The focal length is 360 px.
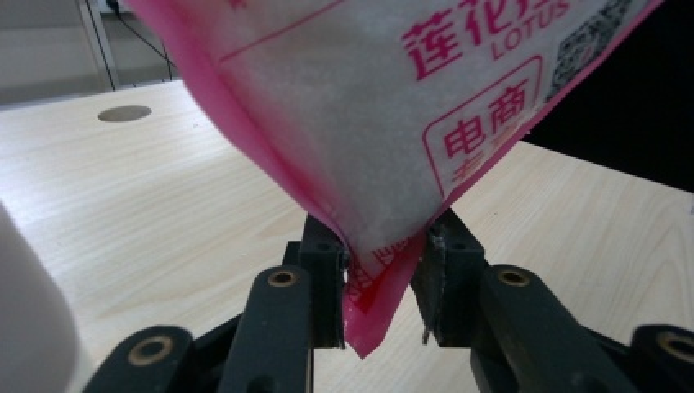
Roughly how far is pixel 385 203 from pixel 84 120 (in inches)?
15.24

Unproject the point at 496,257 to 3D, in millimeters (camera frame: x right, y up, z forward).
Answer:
(87, -36, 207)

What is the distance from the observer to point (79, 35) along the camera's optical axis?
126.3 centimetres

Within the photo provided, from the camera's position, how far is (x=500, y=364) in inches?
2.63

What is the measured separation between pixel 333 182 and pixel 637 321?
0.19m

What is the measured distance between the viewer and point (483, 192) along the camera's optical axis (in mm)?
266

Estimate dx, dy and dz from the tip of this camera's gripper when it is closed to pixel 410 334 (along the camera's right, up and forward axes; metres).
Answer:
(0.019, -0.056, 0.048)

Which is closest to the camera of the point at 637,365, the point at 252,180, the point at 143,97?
the point at 637,365

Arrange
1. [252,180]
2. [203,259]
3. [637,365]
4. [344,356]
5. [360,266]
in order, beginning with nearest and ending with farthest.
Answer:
[637,365] < [360,266] < [344,356] < [203,259] < [252,180]

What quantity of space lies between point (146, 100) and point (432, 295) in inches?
16.62

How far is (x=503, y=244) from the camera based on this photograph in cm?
21.7

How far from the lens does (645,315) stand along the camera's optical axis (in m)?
0.18

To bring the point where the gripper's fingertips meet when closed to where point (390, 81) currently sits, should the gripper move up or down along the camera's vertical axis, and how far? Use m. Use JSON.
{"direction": "up", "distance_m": 0.026}

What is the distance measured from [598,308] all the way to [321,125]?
19.1cm

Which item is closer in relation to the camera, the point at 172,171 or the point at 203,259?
the point at 203,259

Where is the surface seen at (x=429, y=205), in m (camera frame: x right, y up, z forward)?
(0.018, -0.002, 0.078)

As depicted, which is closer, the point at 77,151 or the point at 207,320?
the point at 207,320

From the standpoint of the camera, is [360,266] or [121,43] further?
[121,43]

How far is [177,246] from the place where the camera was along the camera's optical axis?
8.05 inches

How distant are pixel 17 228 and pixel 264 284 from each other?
0.743 ft

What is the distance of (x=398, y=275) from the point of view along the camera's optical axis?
0.293 ft

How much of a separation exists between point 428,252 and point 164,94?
1.410ft

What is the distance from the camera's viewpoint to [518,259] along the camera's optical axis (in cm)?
20.7

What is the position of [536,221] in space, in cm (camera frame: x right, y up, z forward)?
(12.7, -1.7, 23.8)

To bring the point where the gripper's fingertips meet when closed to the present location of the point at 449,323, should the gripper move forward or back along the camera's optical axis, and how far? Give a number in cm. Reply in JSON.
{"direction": "back", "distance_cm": 3.6}

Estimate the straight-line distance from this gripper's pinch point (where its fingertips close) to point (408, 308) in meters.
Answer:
0.08

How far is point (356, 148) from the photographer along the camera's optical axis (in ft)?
0.21
